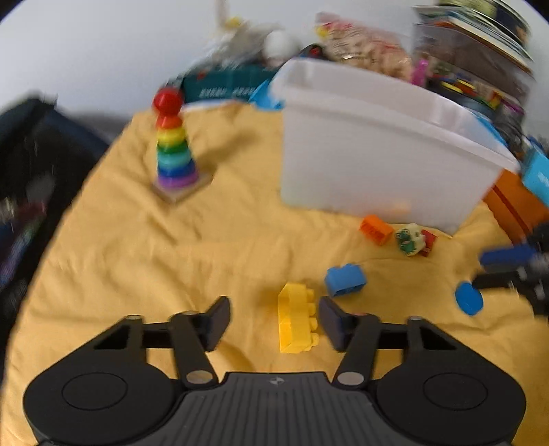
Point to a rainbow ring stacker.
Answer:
[175, 151]

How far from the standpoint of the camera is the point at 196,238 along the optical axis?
9.13 inches

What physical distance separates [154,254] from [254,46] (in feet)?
1.776

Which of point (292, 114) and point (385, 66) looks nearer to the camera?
point (292, 114)

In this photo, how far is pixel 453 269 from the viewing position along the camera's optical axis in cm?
23.1

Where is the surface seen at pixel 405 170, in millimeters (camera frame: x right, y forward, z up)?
(124, 214, 70)

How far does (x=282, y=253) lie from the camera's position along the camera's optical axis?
0.227 meters

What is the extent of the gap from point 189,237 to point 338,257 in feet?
0.455

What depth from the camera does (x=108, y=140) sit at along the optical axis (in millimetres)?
707

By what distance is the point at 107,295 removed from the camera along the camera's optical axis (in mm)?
183

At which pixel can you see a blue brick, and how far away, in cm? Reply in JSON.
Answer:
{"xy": [345, 280], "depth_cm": 20.3}

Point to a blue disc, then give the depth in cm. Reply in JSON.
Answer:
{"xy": [468, 298], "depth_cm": 20.0}

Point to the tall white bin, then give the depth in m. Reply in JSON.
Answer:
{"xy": [360, 154], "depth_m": 0.212}

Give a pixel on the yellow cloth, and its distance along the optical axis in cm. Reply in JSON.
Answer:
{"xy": [171, 260], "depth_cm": 21.1}

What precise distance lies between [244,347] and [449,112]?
39.1 centimetres

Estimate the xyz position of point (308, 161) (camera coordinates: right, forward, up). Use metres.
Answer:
(0.032, 0.230, 0.078)

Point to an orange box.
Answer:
[515, 205]

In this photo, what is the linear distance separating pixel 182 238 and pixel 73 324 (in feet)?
0.431

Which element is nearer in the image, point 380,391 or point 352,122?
point 380,391

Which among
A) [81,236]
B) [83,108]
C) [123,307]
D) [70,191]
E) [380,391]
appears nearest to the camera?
[380,391]

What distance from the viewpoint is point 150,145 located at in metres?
0.328

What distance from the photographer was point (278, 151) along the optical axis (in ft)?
1.131

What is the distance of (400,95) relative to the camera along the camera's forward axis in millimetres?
278
